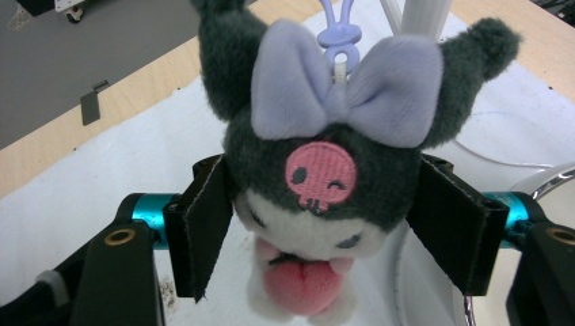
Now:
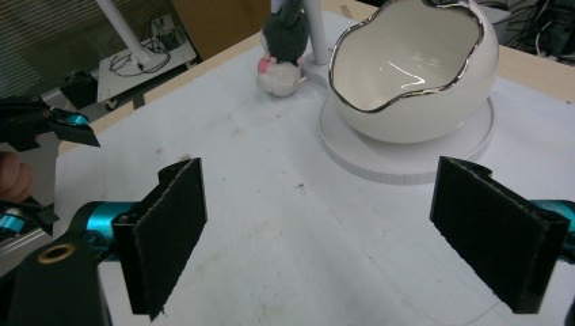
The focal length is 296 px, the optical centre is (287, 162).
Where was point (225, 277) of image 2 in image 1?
out of view
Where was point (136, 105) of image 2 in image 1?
[86, 115]
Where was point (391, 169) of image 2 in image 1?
out of view
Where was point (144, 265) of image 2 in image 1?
on the gripper
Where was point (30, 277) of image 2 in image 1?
on the gripper
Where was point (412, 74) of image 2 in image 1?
out of view
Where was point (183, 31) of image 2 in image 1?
out of view
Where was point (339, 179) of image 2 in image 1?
out of view
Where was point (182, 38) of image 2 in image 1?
out of view
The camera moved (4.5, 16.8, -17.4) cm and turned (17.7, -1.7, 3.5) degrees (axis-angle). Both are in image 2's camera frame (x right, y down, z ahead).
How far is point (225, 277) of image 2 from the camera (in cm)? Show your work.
Match in image 1: out of view, so can't triangulate
Depth by eye ≈ 24.4 cm
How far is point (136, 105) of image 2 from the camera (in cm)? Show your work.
Match in image 1: (86, 115)
Lens distortion: small
Corrected for the turn = (86, 115) rotated by (-17.7, 1.7, -3.5) degrees = (98, 219)
Shift in y = 219 − 105 = 114 px
Pixels from centre = 219 − 162 = 57 px
Depth = (focal length × move down − pixels from centre × move ahead) ÷ shift = (296 × 16.8 − 57 × (-17.4)) ÷ 114 = (4972.8 − (-991.8)) ÷ 114 = 5964.6 ÷ 114 = 52.3 cm
